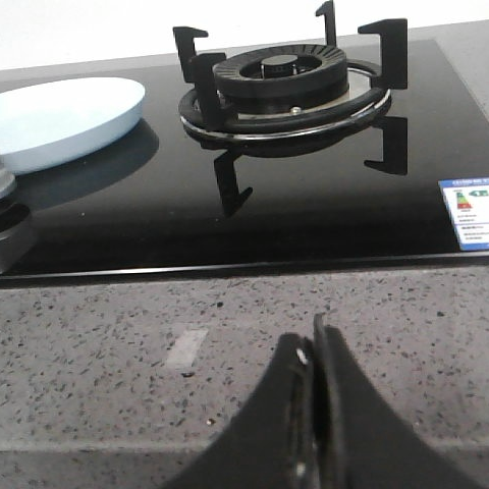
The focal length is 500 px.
Is the gripper going to be short of the plate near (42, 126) even after moving 25cm in the direction it points? (Y/N)
Y
Compute the x-y correction (gripper frame, no approach) needed to point the gripper at the plate. Use centimetres. Answer in a sentence.
The move is 22.7cm left and 0.4cm up.
